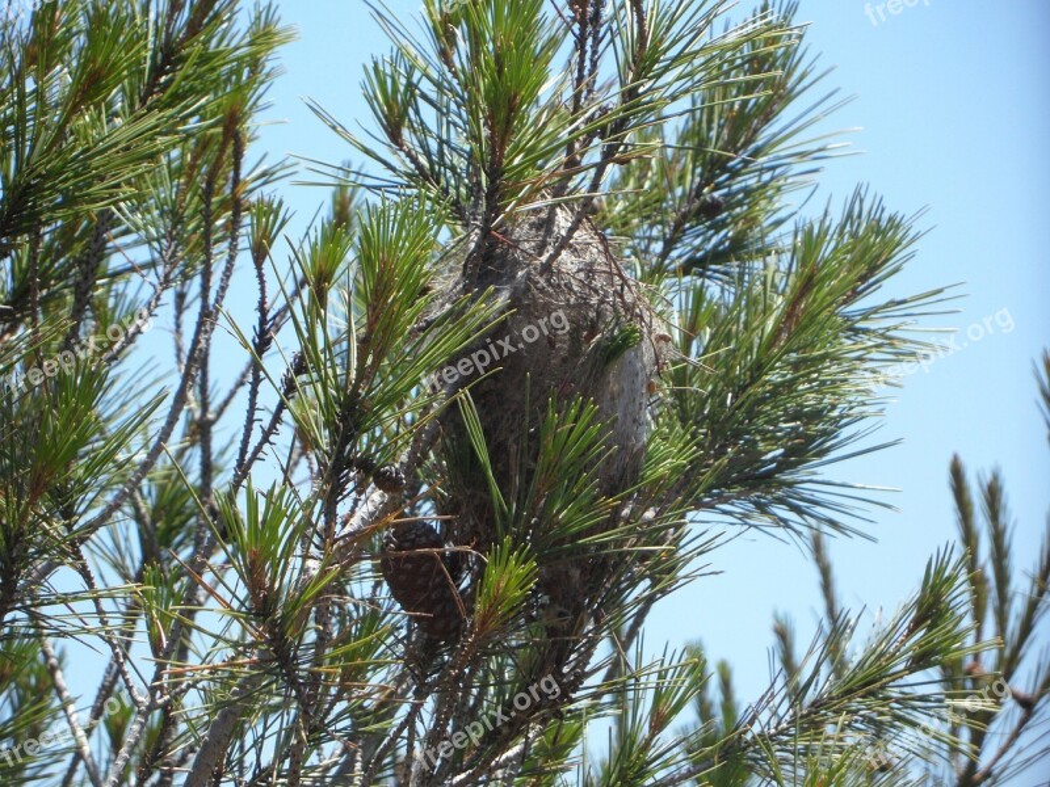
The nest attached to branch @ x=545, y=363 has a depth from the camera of 38.1 inches.
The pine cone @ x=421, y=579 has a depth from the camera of 34.0 inches.
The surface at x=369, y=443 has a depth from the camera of 30.5 inches.
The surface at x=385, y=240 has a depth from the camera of 30.1 inches.
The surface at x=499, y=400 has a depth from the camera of 38.2 inches.
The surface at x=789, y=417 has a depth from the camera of 41.7 inches.
